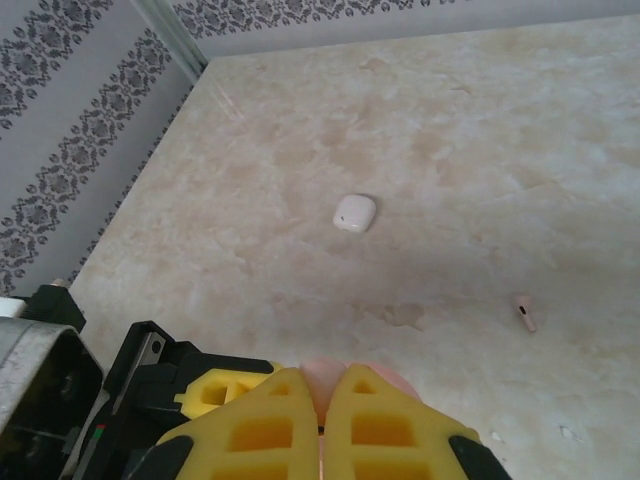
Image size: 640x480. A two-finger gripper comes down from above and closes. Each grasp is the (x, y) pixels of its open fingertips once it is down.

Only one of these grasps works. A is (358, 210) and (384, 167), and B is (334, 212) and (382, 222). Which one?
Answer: B

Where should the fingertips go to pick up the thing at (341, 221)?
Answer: [[345, 241], [368, 194]]

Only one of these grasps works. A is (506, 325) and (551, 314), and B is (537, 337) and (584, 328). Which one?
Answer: A

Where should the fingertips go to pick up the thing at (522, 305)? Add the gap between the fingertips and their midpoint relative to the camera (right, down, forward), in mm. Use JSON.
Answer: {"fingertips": [[506, 316], [545, 311]], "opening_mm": 32, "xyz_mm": [184, 62, 349]}

